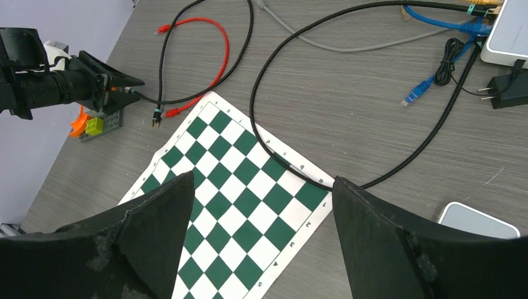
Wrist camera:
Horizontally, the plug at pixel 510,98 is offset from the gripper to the right.
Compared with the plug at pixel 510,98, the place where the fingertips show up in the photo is lower.
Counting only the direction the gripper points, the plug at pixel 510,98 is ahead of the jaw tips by 17 cm.
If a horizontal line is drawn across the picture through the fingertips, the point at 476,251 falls below it.
